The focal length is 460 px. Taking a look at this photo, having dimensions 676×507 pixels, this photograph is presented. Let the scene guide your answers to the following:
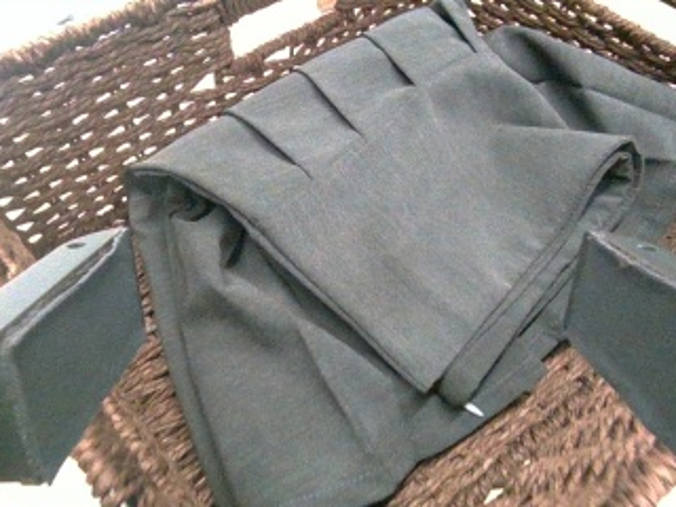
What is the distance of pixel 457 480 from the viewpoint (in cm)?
21.3

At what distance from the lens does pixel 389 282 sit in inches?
8.74

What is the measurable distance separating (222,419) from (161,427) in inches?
1.65

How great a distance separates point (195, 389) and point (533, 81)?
10.77 inches

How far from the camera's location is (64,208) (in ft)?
0.82

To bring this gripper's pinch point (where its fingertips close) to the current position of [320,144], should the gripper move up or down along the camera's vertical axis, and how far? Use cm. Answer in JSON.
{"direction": "up", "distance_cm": 6.2}

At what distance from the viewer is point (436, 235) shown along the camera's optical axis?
0.24m

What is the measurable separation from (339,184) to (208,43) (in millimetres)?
103

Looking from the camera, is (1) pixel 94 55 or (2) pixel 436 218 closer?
(1) pixel 94 55

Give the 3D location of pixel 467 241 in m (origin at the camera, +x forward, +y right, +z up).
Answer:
(0.243, 0.068, 0.006)

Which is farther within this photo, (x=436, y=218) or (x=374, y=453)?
(x=436, y=218)

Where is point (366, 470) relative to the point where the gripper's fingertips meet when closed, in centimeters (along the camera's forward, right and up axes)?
(7.6, 0.5, -8.7)

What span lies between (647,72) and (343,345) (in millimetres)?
273

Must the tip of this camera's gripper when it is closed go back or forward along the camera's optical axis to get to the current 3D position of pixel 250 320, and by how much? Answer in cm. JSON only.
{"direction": "forward", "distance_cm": 9.6}

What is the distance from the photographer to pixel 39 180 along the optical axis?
0.23m

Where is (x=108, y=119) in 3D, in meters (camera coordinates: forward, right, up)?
(0.232, -0.118, 0.069)

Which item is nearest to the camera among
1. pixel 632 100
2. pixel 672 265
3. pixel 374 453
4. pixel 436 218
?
pixel 672 265

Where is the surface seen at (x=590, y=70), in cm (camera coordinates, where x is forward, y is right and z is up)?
(27.5, 15.0, 10.9)

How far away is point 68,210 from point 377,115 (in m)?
0.18

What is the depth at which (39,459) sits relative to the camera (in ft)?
0.21

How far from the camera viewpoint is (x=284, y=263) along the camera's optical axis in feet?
0.71

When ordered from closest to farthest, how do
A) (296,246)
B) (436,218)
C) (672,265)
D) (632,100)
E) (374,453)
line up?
(672,265) → (374,453) → (296,246) → (436,218) → (632,100)

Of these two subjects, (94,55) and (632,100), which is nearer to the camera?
(94,55)

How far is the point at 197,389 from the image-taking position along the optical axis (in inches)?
8.31

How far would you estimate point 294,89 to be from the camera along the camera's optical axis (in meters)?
0.27

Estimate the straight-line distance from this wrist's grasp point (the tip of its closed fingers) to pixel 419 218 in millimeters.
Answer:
138

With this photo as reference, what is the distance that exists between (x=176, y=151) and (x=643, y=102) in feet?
0.88
